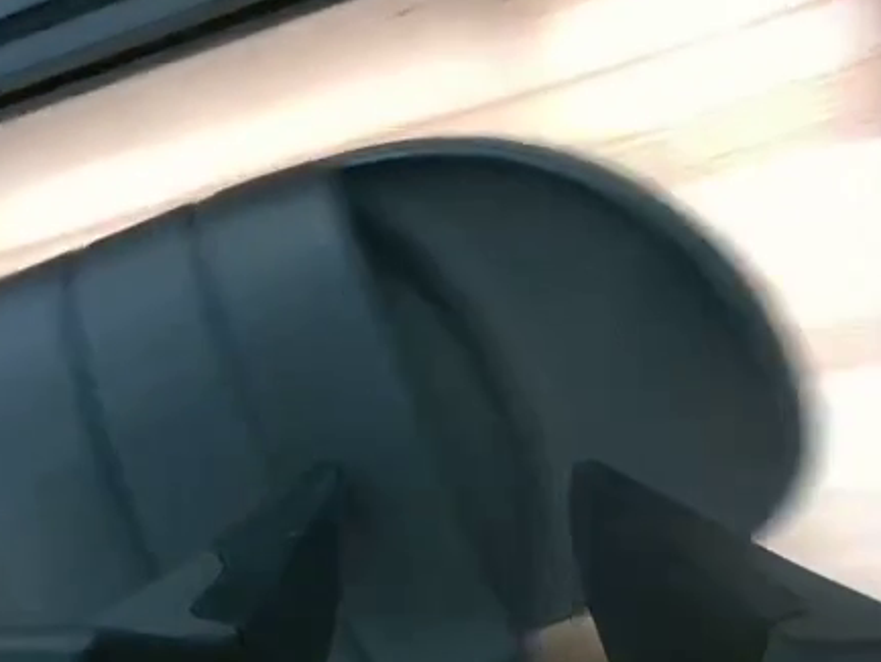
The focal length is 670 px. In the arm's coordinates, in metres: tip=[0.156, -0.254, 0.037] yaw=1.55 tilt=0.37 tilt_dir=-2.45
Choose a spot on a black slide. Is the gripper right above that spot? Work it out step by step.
Black slide: pixel (367, 347)
Going straight down, the gripper lands at: (490, 450)
Error right in the picture ≈ -0.020 m
Error up in the picture ≈ 0.021 m
Picture right, in the arm's axes = (cos(yaw), sin(yaw)) = (cos(1.55), sin(1.55)) = (0.021, 1.000)
Picture up, in the arm's axes = (-sin(yaw), cos(yaw)) = (-1.000, 0.021)
Move = error right × picture right + error up × picture up = -0.020 × (0.021, 1.000) + 0.021 × (-1.000, 0.021) = (-0.021, -0.020) m
New position = tip + move = (0.156, -0.254) + (-0.021, -0.020) = (0.135, -0.274) m
Length of the move = √((-0.021)² + (-0.020)²) = 0.029 m
Lined up (within 0.02 m)? 0.029 ≥ 0.02, so no
